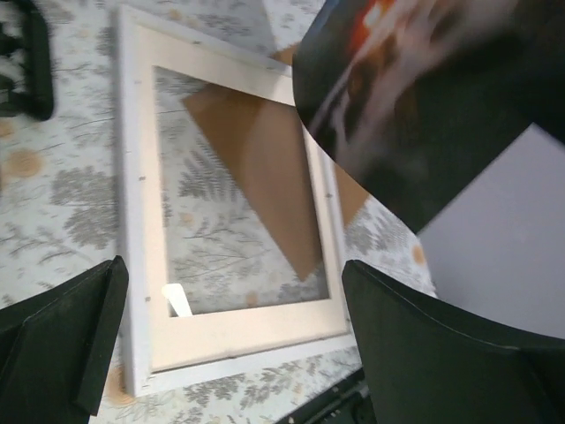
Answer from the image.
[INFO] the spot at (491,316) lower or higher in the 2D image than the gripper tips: Lower.
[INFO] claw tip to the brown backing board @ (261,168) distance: 417 millimetres.
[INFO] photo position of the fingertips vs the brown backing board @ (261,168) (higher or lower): Lower.
